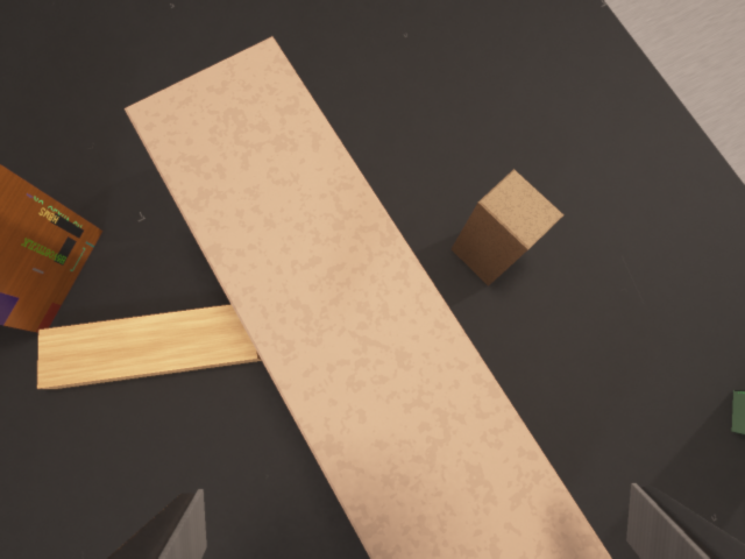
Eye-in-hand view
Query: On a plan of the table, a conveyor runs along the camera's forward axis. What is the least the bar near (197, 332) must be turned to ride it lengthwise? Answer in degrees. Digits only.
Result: 78
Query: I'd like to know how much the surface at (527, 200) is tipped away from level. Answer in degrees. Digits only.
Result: 0
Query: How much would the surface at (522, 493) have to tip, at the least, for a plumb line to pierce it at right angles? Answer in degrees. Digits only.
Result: 0
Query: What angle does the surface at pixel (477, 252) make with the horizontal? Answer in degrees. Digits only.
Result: 90
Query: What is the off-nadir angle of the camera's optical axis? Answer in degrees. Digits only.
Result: 14
